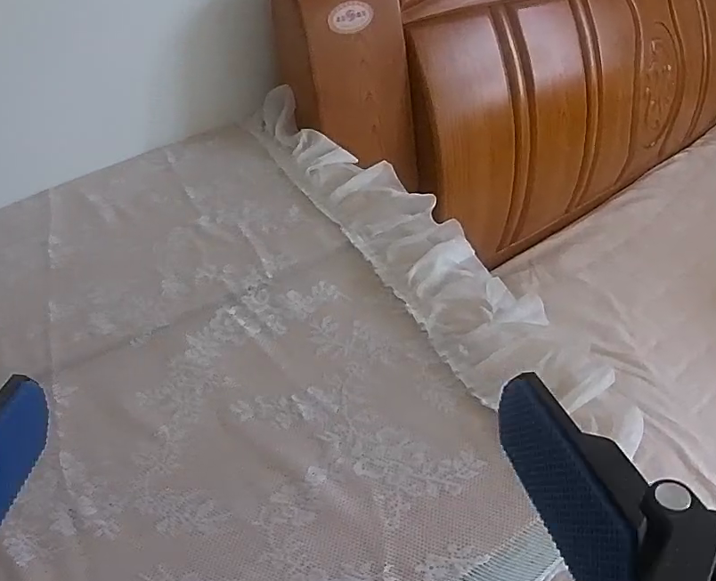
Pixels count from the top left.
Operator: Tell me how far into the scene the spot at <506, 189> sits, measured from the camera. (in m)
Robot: 0.807 meters.
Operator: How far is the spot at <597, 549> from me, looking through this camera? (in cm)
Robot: 7.9 centimeters.
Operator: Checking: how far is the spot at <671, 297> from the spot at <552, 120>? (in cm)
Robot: 39.2 centimeters.
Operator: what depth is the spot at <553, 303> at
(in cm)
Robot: 87.0 centimeters.
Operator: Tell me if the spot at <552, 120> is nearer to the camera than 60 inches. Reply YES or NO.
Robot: YES.
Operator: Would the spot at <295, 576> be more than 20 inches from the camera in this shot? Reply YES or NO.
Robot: NO.
